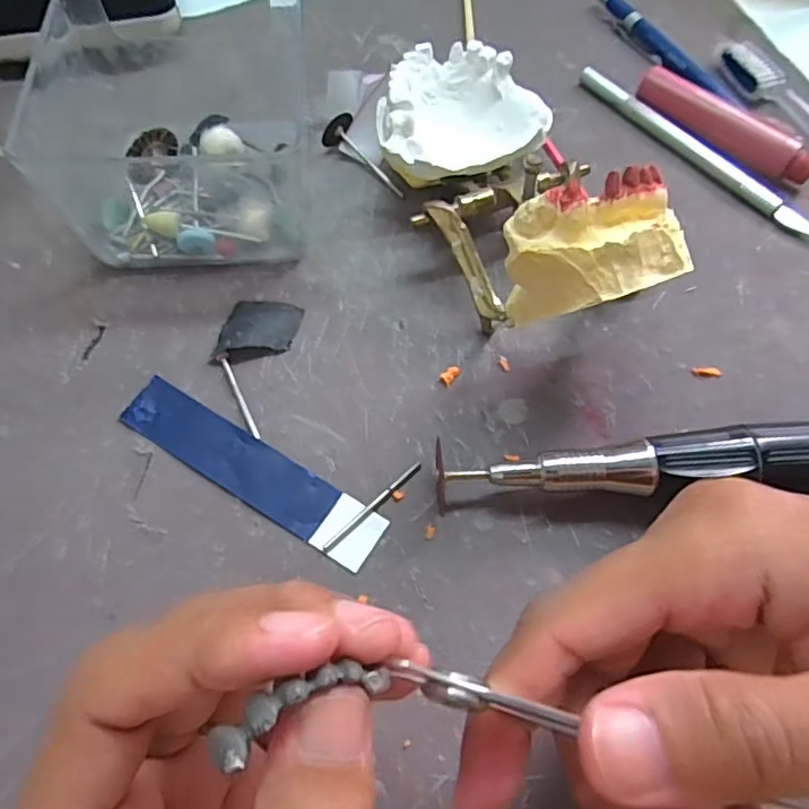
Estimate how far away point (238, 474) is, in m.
0.22
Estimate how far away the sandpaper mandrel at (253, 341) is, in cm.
23.6
